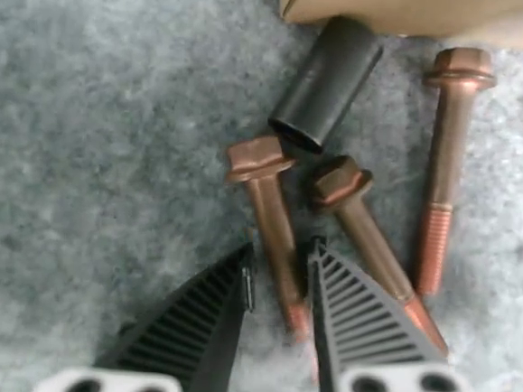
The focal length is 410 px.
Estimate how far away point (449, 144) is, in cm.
12.0
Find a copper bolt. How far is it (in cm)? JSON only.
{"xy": [269, 207], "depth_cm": 11.0}
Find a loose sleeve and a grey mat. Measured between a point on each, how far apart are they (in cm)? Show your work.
Loose sleeve: at (326, 82), depth ≈ 10.6 cm
Grey mat: at (87, 144), depth ≈ 10.7 cm
Offset in the image plane ≈ 6.5 cm
Depth offset = 10.7 - 10.6 = 0.1 cm
Total distance = √(offset in the image plane² + depth offset²) = √(6.5² + 0.1²) = 6.5 cm
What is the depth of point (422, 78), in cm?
12.7
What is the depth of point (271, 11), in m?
0.117
